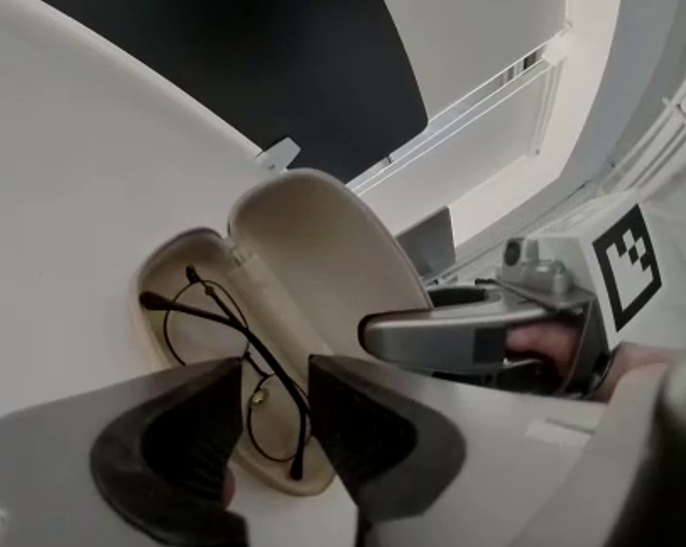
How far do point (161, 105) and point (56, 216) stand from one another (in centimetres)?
18.1

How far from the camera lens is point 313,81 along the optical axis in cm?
25.4

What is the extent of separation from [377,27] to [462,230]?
1.374 m

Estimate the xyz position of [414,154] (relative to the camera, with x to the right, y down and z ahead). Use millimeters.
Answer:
(275, -423, 874)

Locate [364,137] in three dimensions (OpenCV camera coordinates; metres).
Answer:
(0.040, -0.212, 0.372)

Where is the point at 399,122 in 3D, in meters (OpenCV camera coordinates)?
(0.100, -0.239, 0.372)

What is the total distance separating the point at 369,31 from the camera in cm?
21.8

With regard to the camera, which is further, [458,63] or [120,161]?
[458,63]

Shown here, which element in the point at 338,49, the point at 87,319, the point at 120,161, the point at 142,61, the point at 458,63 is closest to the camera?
the point at 87,319

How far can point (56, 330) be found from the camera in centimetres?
6.9

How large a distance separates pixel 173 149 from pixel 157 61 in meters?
0.102

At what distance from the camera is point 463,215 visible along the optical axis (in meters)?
1.436

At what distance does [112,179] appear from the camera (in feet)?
0.379

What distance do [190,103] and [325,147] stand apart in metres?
0.207

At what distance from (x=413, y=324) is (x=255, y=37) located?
289 millimetres

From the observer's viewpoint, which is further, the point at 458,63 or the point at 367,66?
the point at 458,63

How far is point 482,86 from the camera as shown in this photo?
2.117 feet

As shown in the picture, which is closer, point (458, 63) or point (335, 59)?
point (335, 59)

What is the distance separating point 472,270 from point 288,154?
2.467m

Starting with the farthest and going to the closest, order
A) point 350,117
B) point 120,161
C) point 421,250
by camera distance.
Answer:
1. point 421,250
2. point 350,117
3. point 120,161

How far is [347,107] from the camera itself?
0.308 meters

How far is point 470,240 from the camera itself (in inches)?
58.23

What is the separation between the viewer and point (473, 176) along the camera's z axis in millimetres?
1262
